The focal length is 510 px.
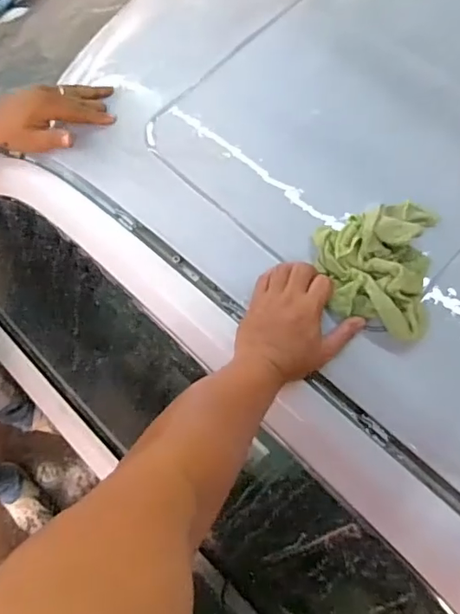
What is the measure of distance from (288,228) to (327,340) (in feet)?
0.55

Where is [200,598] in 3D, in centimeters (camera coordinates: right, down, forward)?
(-5.2, 51.6, 92.8)

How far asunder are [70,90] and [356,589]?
2.533 feet

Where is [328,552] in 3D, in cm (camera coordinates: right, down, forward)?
(12.6, 31.3, 66.5)

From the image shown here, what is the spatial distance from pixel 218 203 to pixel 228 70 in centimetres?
23.1

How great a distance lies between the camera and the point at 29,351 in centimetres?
108.0

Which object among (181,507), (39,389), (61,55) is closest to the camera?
(181,507)

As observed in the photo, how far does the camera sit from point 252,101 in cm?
73.7

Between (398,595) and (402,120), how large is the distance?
0.62 meters

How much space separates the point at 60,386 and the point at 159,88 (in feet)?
2.06

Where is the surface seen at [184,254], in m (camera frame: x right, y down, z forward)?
(-0.058, -0.068, 0.648)

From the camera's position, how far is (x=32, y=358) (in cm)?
107.7

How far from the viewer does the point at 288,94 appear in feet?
2.41

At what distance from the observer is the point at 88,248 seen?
0.70 meters

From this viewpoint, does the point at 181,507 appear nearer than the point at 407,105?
Yes

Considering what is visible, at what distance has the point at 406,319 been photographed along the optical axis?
1.869ft

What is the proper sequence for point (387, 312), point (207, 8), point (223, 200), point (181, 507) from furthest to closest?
point (207, 8)
point (223, 200)
point (387, 312)
point (181, 507)

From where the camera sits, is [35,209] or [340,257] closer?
[340,257]

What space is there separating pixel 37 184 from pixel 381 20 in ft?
1.87

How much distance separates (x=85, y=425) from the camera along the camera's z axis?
3.422 feet

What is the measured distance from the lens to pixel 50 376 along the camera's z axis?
1.06 metres

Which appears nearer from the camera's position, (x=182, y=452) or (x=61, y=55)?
(x=182, y=452)

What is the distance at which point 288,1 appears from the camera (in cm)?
77.5
